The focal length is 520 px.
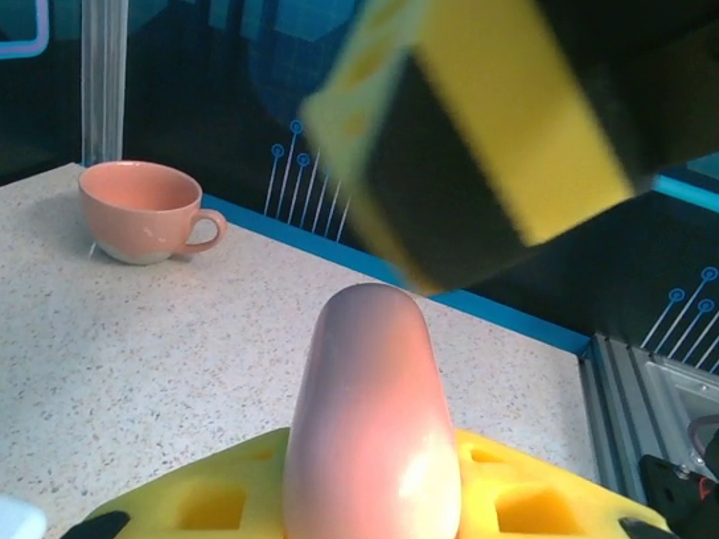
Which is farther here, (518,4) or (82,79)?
(82,79)

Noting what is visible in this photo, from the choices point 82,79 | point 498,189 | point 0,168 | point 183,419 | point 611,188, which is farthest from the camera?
point 82,79

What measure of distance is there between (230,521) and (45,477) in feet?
1.090

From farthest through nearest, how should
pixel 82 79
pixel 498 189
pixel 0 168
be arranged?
pixel 82 79 > pixel 0 168 > pixel 498 189

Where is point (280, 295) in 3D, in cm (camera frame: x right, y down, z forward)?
(-8.6, 2.8, 56.4)

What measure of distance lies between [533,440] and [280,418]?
9.15 inches

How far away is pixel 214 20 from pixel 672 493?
0.704 metres

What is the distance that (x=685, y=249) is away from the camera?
0.597m

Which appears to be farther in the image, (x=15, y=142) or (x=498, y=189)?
(x=15, y=142)

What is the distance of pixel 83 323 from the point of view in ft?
1.474

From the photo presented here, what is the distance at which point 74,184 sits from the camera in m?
0.651

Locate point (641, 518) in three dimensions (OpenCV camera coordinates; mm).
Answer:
(34, 30, 61)

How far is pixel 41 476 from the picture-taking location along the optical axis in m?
0.326

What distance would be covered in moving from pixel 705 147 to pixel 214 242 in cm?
49.7

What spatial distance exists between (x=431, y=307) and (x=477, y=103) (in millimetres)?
570

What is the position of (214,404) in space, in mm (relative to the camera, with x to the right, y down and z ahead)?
(-116, 108, 411)

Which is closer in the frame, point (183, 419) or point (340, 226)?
point (183, 419)

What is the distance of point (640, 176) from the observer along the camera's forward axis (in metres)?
0.092

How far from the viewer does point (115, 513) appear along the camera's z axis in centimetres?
6.2

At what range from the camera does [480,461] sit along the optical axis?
0.077 meters

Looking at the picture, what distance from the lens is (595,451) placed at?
0.486m

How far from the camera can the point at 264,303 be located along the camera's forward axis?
0.544 metres

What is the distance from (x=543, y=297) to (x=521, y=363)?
0.135m
